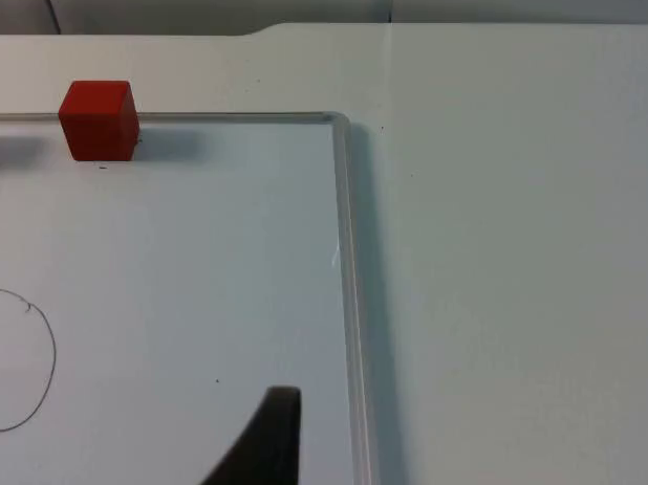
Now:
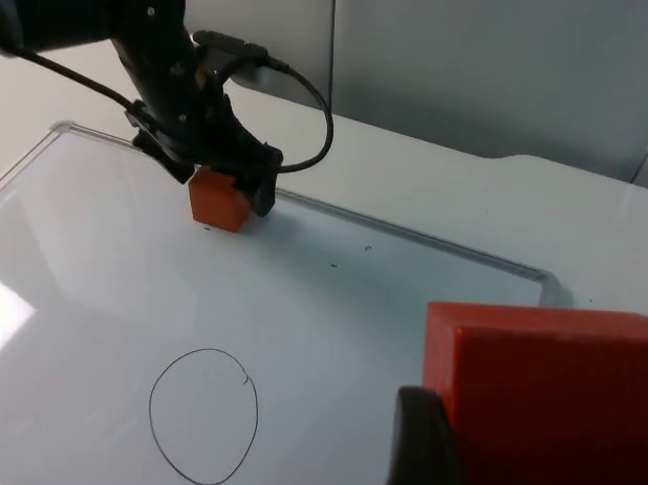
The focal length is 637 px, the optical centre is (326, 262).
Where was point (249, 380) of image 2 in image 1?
[32, 307]
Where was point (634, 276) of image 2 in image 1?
[415, 95]
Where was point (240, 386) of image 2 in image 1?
[22, 314]
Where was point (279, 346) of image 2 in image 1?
[60, 264]
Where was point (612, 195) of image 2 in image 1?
[373, 36]
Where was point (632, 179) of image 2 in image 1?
[389, 20]
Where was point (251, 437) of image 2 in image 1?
[50, 365]
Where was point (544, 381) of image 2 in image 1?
moved
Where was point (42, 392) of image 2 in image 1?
out of view
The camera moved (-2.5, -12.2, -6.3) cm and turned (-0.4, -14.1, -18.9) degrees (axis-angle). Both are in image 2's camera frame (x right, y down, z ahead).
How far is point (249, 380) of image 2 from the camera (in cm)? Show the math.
Match in image 1: (32, 307)
Lens distortion: small
Corrected for the turn = (32, 307) rotated by (0.4, 14.1, 18.9) degrees = (205, 234)
Disparity in y = 234 - 380 = -146 px
Pixels from centre = 234 - 262 = -28 px
Depth = (focal length * move down - pixels from centre * move ahead) / disparity = (637 * (-12.2) - (-28) * (-6.3)) / (-146) = (-7771.4 - 176.4) / (-146) = -7947.8 / (-146) = 54.4 cm
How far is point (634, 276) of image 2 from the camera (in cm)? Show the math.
Match in image 1: (415, 95)
Lens distortion: small
Corrected for the turn = (415, 95) rotated by (0.4, 14.1, 18.9) degrees = (638, 145)
Disparity in y = 145 - 276 = -131 px
Pixels from centre = 145 - 262 = -117 px
Depth = (focal length * move down - pixels from centre * move ahead) / disparity = (637 * (-12.2) - (-117) * (-6.3)) / (-131) = (-7771.4 - 737.1) / (-131) = -8508.5 / (-131) = 65.0 cm
